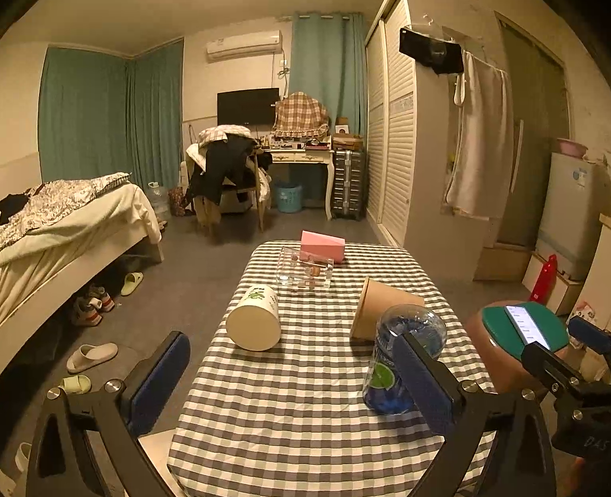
Could you figure out which of the surface at (423, 432) and the surface at (358, 112) is farther away?
surface at (358, 112)
Measure how far the surface at (423, 432) and the surface at (239, 99) are from each other. I need it in feet. Digits only.
10
what is distance of the surface at (148, 187) to the camera
I need it in feet. Digits only.
8
